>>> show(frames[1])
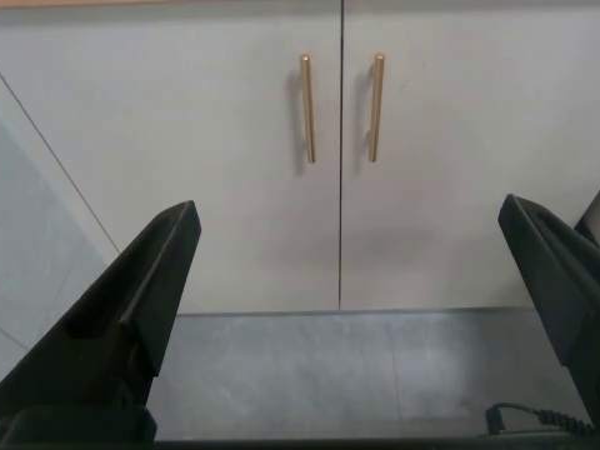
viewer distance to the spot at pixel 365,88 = 46.8 centimetres
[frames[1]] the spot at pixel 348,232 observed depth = 67.1 centimetres
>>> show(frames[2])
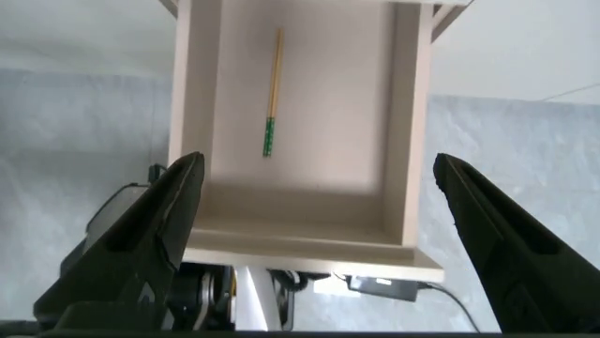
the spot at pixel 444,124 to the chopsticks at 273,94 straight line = 59.1 centimetres
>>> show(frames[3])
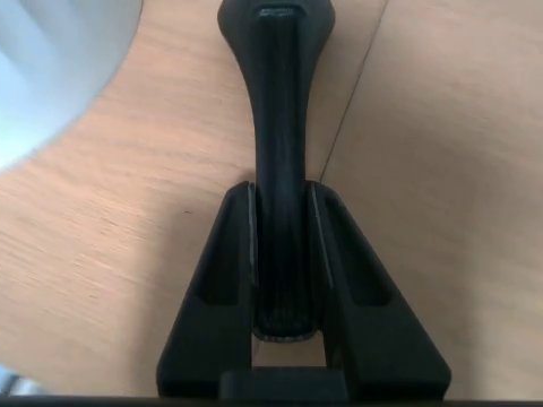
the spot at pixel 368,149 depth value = 16.1 centimetres
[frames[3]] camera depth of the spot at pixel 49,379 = 13.2 centimetres
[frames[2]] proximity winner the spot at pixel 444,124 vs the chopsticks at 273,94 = the chopsticks at 273,94
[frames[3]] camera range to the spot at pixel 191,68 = 16.3 centimetres
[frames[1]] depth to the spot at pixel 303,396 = 84.8 centimetres
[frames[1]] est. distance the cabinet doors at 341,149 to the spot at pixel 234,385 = 57.7 centimetres
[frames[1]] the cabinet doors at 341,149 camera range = 53.9 centimetres
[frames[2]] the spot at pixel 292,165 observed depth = 59.3 centimetres
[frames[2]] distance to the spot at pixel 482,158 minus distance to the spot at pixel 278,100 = 33.0 centimetres
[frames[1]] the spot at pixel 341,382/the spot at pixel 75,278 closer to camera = the spot at pixel 75,278
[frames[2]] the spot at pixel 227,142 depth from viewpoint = 59.0 centimetres
